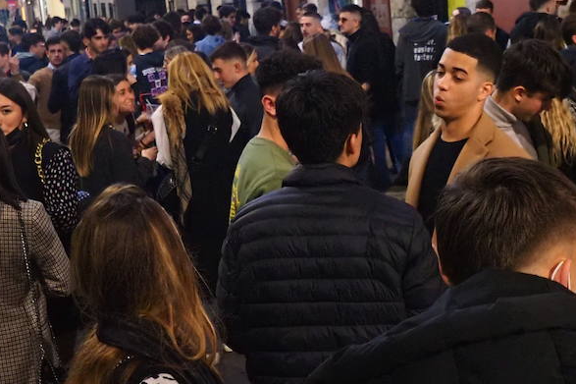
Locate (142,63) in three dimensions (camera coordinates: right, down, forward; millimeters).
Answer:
(-1289, -1149, 8992)

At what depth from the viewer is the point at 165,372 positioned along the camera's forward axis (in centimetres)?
251

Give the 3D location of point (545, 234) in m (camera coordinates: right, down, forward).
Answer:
(0.49, 0.08, 1.89)

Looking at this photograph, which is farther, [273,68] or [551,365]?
[273,68]

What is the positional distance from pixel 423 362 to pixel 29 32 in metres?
18.2

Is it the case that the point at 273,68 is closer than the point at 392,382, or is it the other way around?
the point at 392,382

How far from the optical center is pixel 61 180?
5211 mm

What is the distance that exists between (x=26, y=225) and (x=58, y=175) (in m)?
1.35

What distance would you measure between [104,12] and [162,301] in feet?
128

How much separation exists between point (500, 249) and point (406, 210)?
3.94ft

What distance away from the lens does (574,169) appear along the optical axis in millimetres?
4863

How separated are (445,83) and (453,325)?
2.75 metres

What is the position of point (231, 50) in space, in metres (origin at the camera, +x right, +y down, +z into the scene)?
(-0.36, -0.91, 6.46)

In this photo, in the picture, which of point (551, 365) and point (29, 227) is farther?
point (29, 227)

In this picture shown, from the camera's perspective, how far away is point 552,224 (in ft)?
6.23

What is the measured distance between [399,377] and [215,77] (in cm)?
511

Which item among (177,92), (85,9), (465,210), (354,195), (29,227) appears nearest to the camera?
(465,210)

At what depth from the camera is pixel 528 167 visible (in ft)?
6.63

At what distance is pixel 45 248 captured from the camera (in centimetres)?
392

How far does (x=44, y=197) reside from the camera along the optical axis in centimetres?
520

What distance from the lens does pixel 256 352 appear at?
10.6ft

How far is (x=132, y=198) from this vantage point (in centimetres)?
280

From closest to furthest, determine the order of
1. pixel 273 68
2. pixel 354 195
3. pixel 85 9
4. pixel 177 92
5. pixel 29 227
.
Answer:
pixel 354 195 → pixel 29 227 → pixel 273 68 → pixel 177 92 → pixel 85 9
